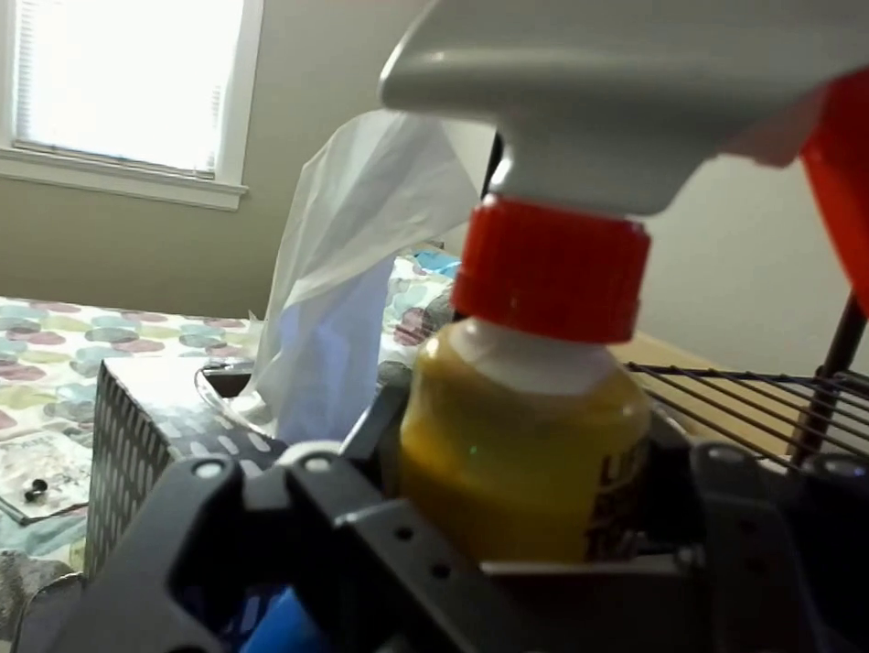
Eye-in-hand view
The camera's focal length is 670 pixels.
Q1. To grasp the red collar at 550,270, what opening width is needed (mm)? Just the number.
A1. 22

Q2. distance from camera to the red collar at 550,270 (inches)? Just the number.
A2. 4.5

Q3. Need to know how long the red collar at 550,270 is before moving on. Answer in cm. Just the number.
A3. 3.2

